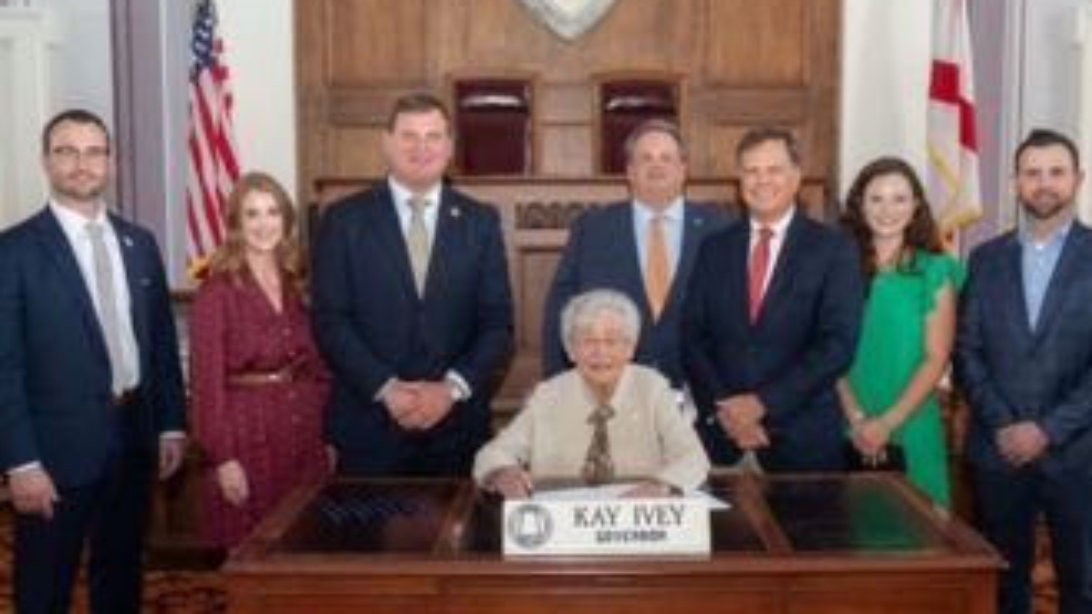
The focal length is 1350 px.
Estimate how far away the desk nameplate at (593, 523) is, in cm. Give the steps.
Edge pixels: (500, 526), (711, 526)
Physical size ≈ 38.1 cm
Apparent size = 711 - 500 = 211 px
Depth = focal length * physical size / apparent size = 1350 * 38.1 / 211 = 243.8 cm
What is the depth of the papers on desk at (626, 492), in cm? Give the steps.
Edge pixels: (536, 490), (728, 503)
Physical size ≈ 36.7 cm
Apparent size = sqrt((728 - 536)^2 + (503 - 490)^2) = 192 px
Depth = focal length * physical size / apparent size = 1350 * 36.7 / 192 = 258.0 cm
